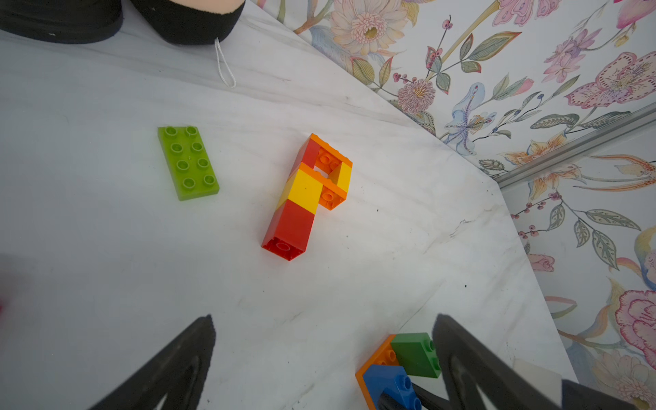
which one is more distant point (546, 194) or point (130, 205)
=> point (546, 194)
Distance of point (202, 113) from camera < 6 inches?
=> no
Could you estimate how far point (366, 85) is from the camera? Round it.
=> ~21 inches
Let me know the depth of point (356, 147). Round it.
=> ~15 inches
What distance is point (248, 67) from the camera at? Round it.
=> ~12 inches
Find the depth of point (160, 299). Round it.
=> ~6 inches
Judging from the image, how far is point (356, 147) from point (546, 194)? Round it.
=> ~27 inches
